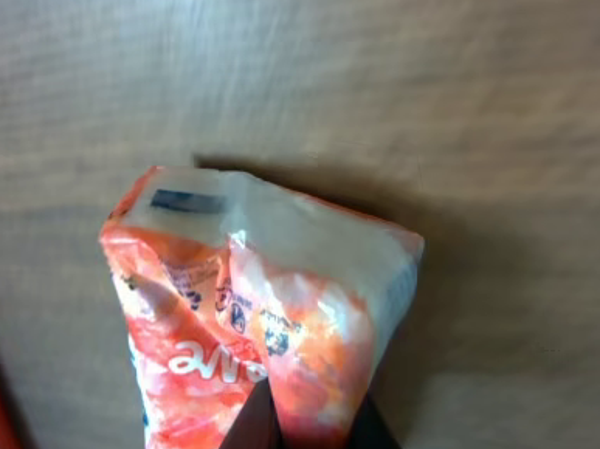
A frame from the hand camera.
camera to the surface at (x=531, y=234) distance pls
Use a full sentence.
The camera sees the surface at (x=531, y=234) at a depth of 8.0 cm.

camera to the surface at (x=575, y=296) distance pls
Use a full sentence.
The camera sees the surface at (x=575, y=296) at a depth of 8.1 cm.

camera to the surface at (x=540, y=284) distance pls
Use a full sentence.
The camera sees the surface at (x=540, y=284) at a depth of 8.3 cm.

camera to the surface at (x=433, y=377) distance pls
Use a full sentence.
The camera sees the surface at (x=433, y=377) at a depth of 9.9 cm.

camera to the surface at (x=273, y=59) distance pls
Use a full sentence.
The camera sees the surface at (x=273, y=59) at a depth of 8.5 cm.

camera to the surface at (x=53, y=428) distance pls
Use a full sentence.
The camera sees the surface at (x=53, y=428) at a depth of 16.7 cm.

